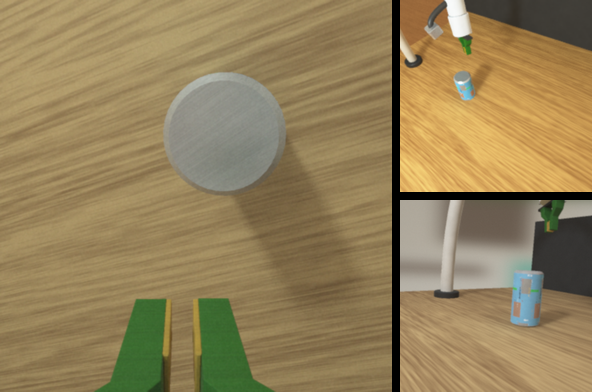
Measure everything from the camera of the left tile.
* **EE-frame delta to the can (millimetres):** 22 right, 41 up and 90 forward
